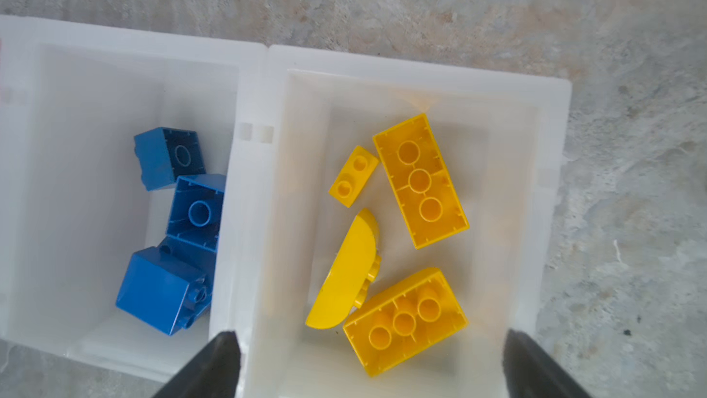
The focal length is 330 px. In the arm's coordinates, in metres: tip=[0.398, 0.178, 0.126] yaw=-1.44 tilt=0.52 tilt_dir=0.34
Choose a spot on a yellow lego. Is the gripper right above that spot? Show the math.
Yellow lego: pixel (406, 145)
Where the gripper would land: (401, 258)
Error right in the picture ≈ 0.003 m
Error up in the picture ≈ 0.064 m
Picture right, in the arm's axes = (cos(yaw), sin(yaw)) = (cos(-1.44), sin(-1.44)) = (0.130, -0.991)
Picture up, in the arm's axes = (-sin(yaw), cos(yaw)) = (0.991, 0.130)
Move = error right × picture right + error up × picture up = 0.003 × (0.130, -0.991) + 0.064 × (0.991, 0.130) = (0.064, 0.005) m
Target = tip + move = (0.398, 0.178) + (0.064, 0.005) = (0.462, 0.183) m
Length of the move = √(0.064² + 0.005²) = 0.064 m
Lined up (within 0.02 m)? 0.064 ≥ 0.02, so no
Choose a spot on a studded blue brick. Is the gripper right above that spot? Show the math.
Studded blue brick: pixel (168, 153)
Where the gripper would land: (401, 258)
Error right in the picture ≈ -0.135 m
Error up in the picture ≈ 0.059 m
Picture right, in the arm's axes = (cos(yaw), sin(yaw)) = (cos(-1.44), sin(-1.44)) = (0.130, -0.991)
Picture up, in the arm's axes = (-sin(yaw), cos(yaw)) = (0.991, 0.130)
Move = error right × picture right + error up × picture up = -0.135 × (0.130, -0.991) + 0.059 × (0.991, 0.130) = (0.041, 0.141) m
Target = tip + move = (0.398, 0.178) + (0.041, 0.141) = (0.439, 0.319) m
Length of the move = √(0.041² + 0.141²) = 0.147 m
Lined up (within 0.02 m)? 0.147 ≥ 0.02, so no
